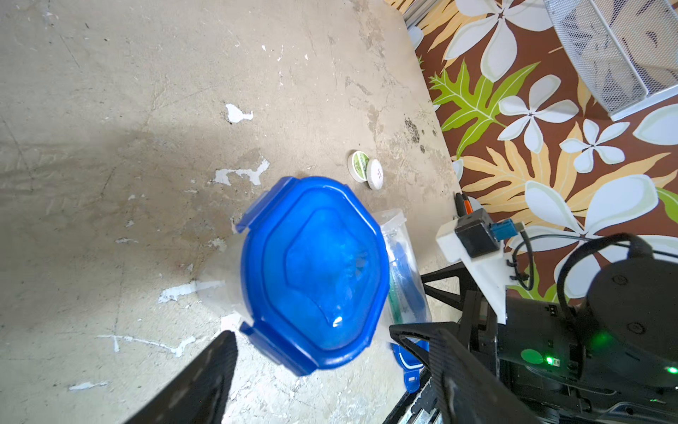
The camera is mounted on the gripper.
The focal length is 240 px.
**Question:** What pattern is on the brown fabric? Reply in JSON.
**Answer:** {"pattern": "floral"}

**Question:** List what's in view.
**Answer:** There are clear containers with blue lids, two small round white items, a black robot arm, gripper fingers, a metal mesh holder and a floral cloth.

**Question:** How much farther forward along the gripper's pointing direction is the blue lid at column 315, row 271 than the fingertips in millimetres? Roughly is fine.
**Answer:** ~23mm

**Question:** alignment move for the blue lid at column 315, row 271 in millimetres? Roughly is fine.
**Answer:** left 10mm, up 15mm

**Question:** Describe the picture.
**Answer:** A robot's wrist camera looks down on a blue-lidded container on a worn, paint-chipped surface, with another robot arm and a flowery cloth to the right.

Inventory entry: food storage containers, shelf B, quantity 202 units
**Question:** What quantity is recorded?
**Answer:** The recorded quantity is 202 units.

